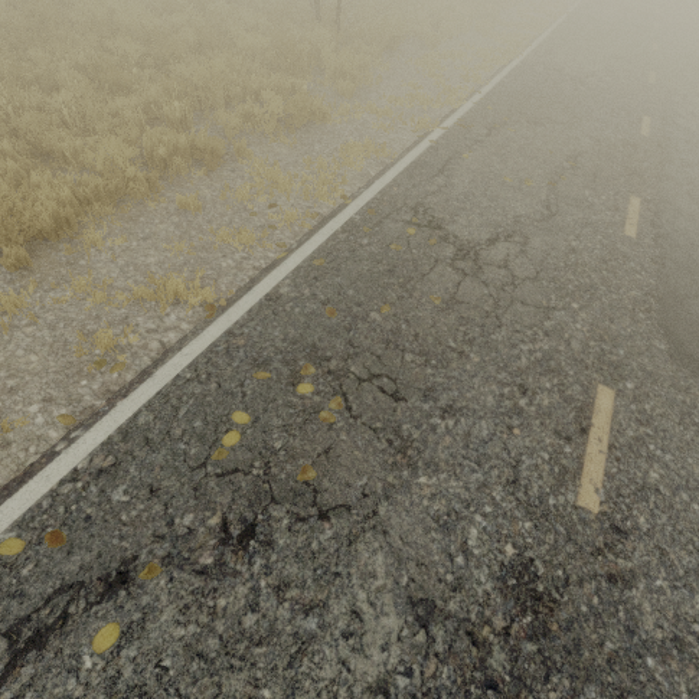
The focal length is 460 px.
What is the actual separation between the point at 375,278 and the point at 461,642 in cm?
363

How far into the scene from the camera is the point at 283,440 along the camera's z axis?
374 centimetres

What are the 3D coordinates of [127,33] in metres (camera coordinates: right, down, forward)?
(-4.37, -6.21, 9.13)

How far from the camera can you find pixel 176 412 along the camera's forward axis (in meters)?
3.79

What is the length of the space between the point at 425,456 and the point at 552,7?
24346 millimetres

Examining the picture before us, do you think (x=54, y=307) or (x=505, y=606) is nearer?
(x=505, y=606)

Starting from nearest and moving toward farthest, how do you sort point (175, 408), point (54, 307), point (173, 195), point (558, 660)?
1. point (558, 660)
2. point (175, 408)
3. point (54, 307)
4. point (173, 195)

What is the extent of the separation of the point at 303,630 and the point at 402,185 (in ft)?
19.8

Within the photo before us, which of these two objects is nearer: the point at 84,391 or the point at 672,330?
the point at 84,391

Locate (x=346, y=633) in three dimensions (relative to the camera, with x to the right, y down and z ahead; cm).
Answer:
(-2, 178, 288)

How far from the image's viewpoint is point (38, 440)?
3588 millimetres

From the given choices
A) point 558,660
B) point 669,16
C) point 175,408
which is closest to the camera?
point 558,660

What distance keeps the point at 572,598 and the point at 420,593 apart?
1.12m

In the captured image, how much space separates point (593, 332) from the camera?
528 cm

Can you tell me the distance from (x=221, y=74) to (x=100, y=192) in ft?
14.8

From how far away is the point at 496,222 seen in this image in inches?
260

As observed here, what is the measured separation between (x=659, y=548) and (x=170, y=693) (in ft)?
11.9

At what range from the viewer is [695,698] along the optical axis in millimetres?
2972

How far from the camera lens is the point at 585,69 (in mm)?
13242

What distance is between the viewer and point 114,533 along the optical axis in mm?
3087

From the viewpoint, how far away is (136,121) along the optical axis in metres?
7.04

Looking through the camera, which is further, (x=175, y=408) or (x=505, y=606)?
(x=175, y=408)

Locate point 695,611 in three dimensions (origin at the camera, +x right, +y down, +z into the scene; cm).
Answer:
(252, 191, 335)
